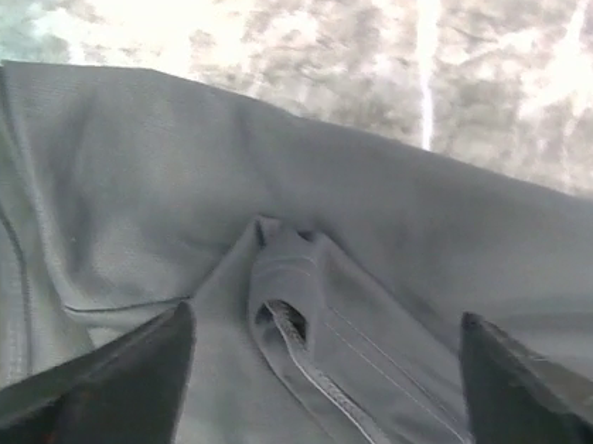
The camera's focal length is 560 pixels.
camera depth of the point at (340, 331): 21.7 centimetres
the point at (384, 234) distance from viewpoint: 22.2 centimetres
the point at (382, 286) observed depth: 22.3 centimetres
